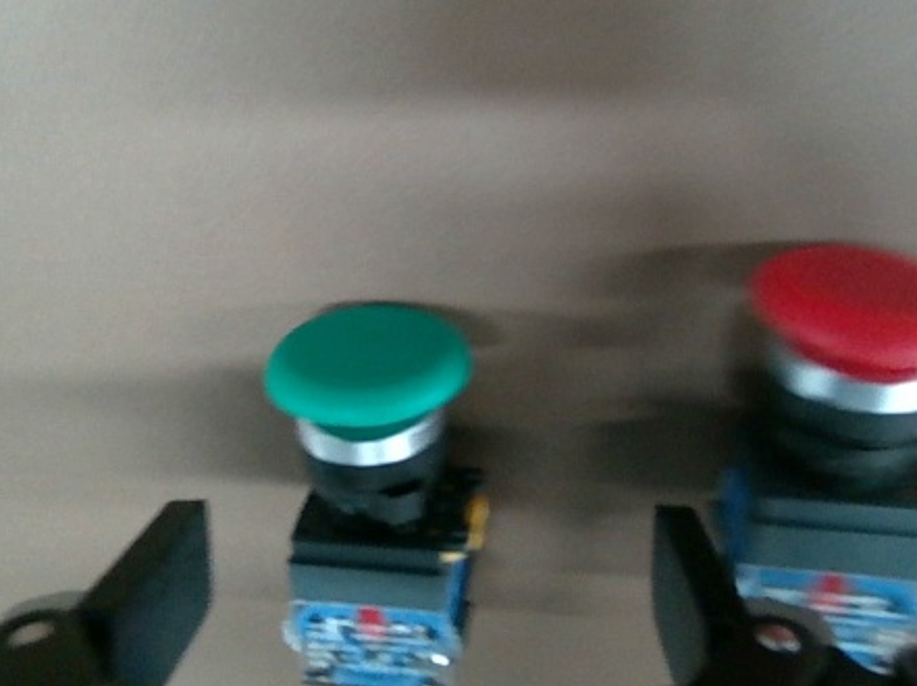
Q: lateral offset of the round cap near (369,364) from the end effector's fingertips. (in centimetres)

1.3 cm to the left

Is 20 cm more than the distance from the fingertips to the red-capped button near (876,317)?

yes

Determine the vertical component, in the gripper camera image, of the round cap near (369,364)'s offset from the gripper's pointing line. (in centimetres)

3.7 cm up

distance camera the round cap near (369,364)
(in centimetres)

15.3 cm

